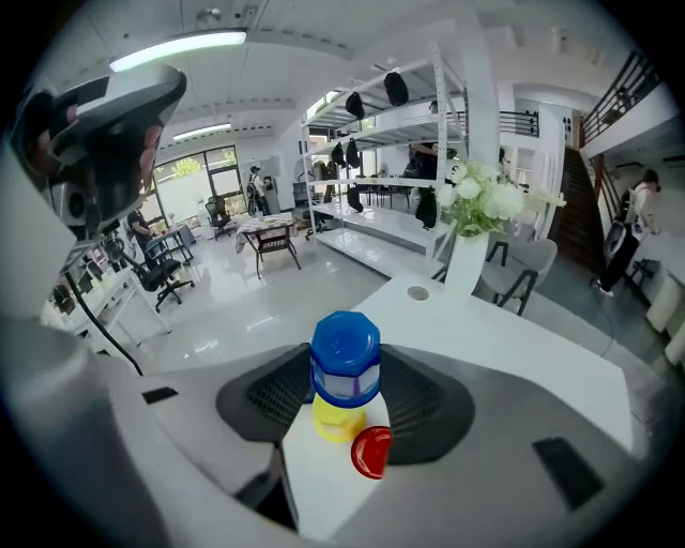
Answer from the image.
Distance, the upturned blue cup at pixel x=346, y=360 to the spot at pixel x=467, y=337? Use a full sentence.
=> As the crow flies, the upturned blue cup at pixel x=346, y=360 to the spot at pixel x=467, y=337 is 0.329 m.
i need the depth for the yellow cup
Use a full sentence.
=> The image puts the yellow cup at a depth of 0.135 m.
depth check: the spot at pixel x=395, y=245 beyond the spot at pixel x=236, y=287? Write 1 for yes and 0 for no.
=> 1
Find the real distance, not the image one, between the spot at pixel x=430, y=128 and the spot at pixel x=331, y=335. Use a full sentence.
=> Measured point to point, the spot at pixel x=430, y=128 and the spot at pixel x=331, y=335 are 1.436 m apart.
